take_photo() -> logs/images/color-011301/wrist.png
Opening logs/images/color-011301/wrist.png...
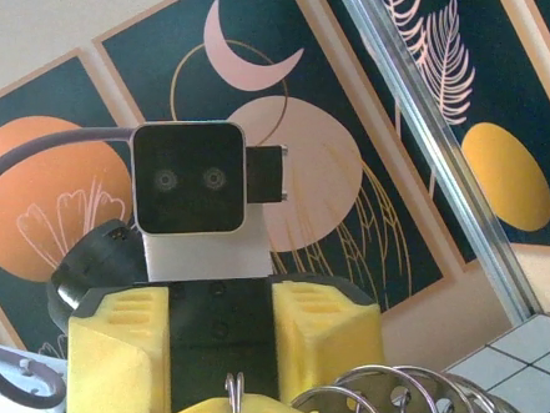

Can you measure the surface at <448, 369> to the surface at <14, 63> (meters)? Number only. 0.833
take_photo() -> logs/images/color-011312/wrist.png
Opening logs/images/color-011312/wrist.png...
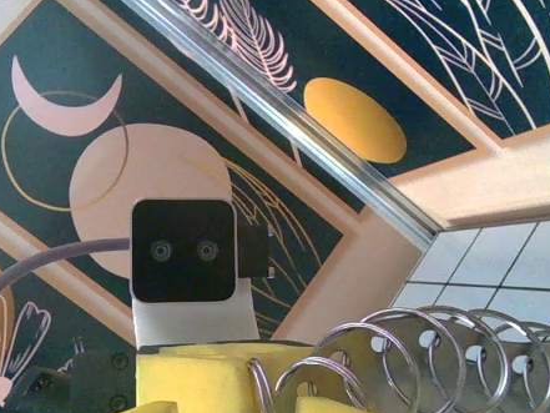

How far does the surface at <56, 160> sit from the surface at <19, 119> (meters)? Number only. 0.082
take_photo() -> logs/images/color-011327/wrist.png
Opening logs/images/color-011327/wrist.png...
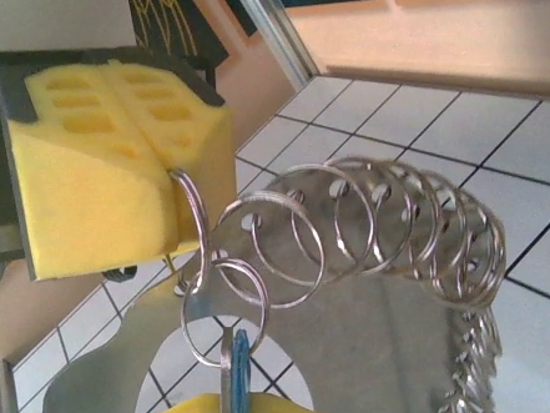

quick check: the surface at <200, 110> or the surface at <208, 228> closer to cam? surface at <208, 228>
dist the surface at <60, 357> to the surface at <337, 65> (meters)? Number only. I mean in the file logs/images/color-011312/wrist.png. 0.571
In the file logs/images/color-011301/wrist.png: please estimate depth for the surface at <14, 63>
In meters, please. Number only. 0.744
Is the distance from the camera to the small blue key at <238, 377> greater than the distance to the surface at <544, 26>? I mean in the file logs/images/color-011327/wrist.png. no
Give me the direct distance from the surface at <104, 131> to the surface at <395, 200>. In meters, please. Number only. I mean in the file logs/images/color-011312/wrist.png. 0.490
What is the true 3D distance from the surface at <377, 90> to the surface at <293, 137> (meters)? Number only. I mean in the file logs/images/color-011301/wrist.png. 0.160
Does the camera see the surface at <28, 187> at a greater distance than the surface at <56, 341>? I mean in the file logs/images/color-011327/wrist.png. no
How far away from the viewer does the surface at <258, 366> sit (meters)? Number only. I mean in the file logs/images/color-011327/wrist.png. 0.487
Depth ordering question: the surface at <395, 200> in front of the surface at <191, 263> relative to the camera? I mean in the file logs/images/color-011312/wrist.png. no
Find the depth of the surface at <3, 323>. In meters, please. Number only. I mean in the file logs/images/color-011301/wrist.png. 0.737
